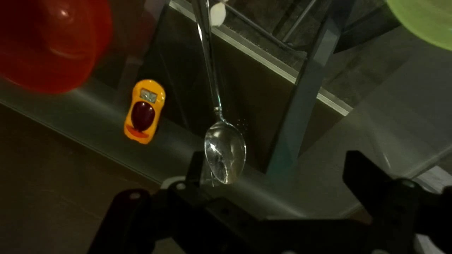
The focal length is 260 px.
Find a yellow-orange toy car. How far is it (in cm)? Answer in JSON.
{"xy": [144, 110], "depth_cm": 24.8}
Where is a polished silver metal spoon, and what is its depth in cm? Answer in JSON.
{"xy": [215, 96], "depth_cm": 24.9}
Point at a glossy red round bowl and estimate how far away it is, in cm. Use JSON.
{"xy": [53, 45], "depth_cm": 23.7}
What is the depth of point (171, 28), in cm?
22.7
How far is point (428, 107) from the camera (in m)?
0.215
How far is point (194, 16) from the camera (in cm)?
21.7
